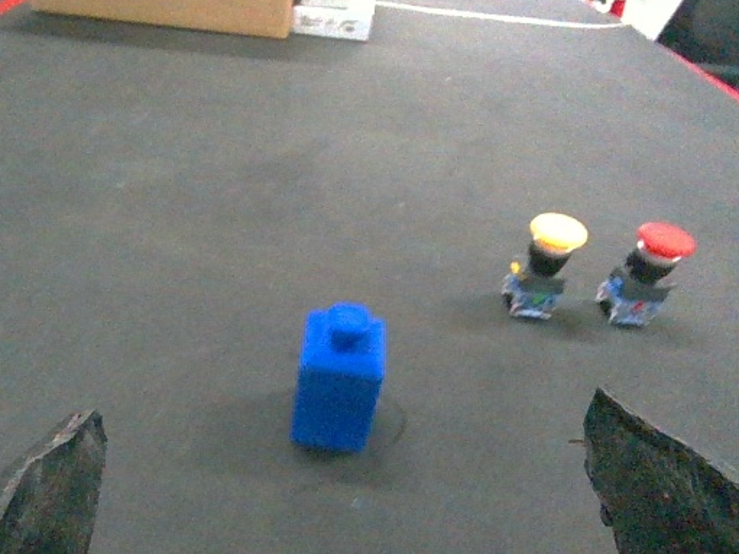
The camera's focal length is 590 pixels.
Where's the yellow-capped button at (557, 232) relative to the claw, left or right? right
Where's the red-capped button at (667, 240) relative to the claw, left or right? right
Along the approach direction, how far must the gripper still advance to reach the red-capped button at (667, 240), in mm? 313
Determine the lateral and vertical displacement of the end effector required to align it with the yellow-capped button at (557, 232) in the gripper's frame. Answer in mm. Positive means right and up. 189, -105
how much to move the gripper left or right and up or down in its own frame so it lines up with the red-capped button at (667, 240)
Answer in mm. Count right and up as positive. 270, -110
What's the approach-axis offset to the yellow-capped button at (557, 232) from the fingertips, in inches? 12.4
